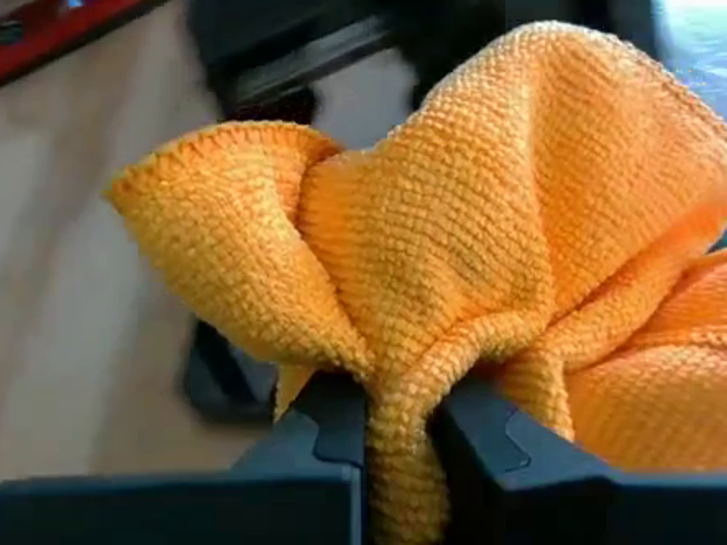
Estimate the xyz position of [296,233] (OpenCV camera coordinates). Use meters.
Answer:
(-0.012, -0.007, 0.092)

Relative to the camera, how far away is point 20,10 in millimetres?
255

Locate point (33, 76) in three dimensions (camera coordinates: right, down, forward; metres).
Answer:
(-0.166, -0.099, 0.261)

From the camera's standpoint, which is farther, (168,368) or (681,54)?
(681,54)

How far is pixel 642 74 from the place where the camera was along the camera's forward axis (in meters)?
0.101

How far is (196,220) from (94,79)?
0.218 metres

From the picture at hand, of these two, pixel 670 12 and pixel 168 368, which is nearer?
pixel 168 368

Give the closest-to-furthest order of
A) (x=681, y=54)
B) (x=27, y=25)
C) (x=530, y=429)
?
(x=530, y=429)
(x=681, y=54)
(x=27, y=25)

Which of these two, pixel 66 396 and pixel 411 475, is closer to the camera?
pixel 411 475

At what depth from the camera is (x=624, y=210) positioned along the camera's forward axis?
9.8 cm

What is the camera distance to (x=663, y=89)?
0.103m

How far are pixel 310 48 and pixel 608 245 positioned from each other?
7.9 centimetres

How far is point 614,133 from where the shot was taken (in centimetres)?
9.8

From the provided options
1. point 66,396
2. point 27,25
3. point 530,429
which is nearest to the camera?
point 530,429

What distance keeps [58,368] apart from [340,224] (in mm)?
111

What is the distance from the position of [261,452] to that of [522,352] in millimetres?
49

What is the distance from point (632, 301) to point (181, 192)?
8.4 centimetres

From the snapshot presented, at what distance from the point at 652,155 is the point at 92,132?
0.216 metres

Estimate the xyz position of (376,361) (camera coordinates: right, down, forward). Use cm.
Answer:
(0.2, 1.4, 8.3)

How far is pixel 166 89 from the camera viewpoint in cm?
24.2

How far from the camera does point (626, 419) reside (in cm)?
9.5

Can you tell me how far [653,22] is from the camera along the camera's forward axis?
0.476 feet

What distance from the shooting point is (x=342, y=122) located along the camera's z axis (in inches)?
8.42
